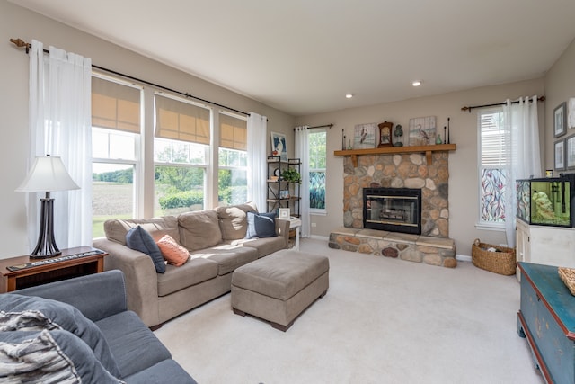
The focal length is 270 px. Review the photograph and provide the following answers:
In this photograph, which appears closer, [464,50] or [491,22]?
[491,22]

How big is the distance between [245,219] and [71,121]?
2289 millimetres

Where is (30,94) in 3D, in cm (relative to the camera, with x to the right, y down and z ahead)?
(-221, -84, 229)

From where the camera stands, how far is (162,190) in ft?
11.3

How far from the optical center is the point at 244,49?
2.99 m

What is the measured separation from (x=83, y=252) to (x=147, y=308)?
74 centimetres

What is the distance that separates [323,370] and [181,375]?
3.46ft

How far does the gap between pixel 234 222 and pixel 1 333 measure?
10.1 feet

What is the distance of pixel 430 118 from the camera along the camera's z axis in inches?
180

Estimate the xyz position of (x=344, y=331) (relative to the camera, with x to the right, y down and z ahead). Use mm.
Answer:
(487, 1188, 2271)

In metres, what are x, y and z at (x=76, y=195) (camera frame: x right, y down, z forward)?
(-2.02, 0.03, 2.55)

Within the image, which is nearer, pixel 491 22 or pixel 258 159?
pixel 491 22

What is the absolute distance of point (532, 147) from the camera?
12.1 ft

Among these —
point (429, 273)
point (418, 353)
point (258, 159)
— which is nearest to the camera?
point (418, 353)

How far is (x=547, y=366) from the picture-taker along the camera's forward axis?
1.57 m

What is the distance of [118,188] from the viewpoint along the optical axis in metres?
3.03

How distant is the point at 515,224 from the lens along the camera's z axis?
12.4 ft

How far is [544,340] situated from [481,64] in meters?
3.17

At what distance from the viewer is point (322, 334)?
2.23 meters

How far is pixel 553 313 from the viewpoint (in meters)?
1.37

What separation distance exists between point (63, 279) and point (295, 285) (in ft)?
6.55

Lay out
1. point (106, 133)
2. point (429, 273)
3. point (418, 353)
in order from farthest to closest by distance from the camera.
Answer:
point (429, 273)
point (106, 133)
point (418, 353)

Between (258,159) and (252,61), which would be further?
(258,159)
